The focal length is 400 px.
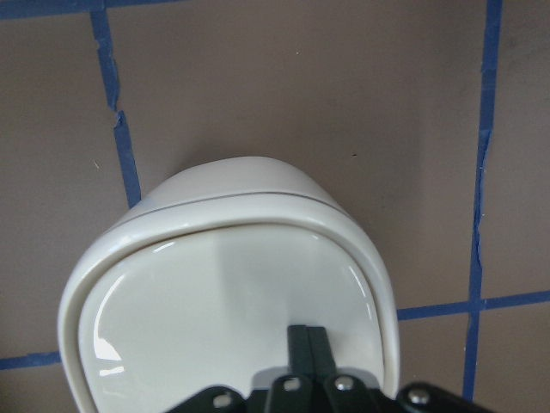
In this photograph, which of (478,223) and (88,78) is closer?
(88,78)

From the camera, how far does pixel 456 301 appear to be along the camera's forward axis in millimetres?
309

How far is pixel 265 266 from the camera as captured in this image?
0.144 m

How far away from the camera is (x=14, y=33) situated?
233 mm

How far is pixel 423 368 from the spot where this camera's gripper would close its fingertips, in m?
0.210

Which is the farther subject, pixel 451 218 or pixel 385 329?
pixel 451 218

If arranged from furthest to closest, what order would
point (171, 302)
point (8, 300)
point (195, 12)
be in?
1. point (8, 300)
2. point (195, 12)
3. point (171, 302)

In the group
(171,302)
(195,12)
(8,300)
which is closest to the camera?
(171,302)

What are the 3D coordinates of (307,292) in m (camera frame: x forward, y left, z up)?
(0.148, -0.010, -0.033)

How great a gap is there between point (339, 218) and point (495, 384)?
11.39 inches

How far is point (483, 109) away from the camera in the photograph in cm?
26.7

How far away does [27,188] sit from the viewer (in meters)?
0.261

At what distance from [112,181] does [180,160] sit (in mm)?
48

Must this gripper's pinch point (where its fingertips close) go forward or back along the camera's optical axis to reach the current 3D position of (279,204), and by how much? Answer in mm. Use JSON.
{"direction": "back", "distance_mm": 19}

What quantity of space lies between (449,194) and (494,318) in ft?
0.379

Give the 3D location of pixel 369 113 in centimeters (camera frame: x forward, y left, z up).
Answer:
(26.3, -5.9, 6.0)

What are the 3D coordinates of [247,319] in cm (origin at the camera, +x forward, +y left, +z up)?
(15.0, 1.2, -4.4)

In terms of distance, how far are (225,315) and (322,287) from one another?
0.123 feet

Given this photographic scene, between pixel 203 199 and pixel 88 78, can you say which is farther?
pixel 88 78

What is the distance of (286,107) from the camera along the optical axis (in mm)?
258

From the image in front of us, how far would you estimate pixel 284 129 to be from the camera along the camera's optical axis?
26.2 centimetres

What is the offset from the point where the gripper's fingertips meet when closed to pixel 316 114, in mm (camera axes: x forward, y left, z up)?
(101, -13, 119)

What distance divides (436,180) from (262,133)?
0.414 ft

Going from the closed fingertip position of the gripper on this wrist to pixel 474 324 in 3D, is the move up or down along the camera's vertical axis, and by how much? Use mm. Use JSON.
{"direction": "down", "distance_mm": 37}

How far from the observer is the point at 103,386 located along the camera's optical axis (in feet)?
0.504

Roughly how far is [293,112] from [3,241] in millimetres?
216

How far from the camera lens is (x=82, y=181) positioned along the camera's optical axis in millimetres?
262
